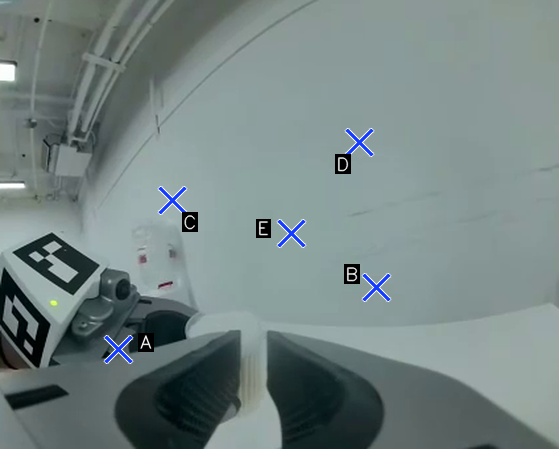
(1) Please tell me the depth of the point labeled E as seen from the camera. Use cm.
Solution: 84.4
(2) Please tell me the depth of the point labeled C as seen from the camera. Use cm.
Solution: 128.0
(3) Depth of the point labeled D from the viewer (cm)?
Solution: 69.6
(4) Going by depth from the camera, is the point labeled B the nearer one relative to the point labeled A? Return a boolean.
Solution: false
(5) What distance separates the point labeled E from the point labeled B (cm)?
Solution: 39.1
